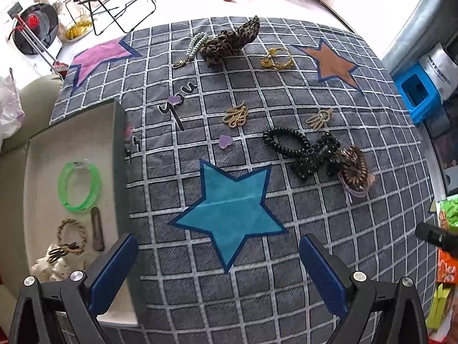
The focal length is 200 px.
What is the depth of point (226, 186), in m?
0.233
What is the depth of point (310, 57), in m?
0.290
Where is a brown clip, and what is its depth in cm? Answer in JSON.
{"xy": [97, 230], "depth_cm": 21.5}
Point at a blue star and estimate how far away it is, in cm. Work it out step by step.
Location: (229, 212)
Opposite edges: (209, 236), (270, 166)
Span in the image = √((270 − 209)² + (236 − 166)²) = 93 px
Physical span ≈ 11.3 cm
Depth = focal length × physical span / span in the image = 200 × 11.3 / 93 = 24.3 cm
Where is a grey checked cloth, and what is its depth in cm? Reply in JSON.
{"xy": [248, 294], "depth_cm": 20.1}
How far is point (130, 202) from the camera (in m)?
0.229
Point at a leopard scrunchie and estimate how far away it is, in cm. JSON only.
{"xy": [232, 41], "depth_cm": 24.5}
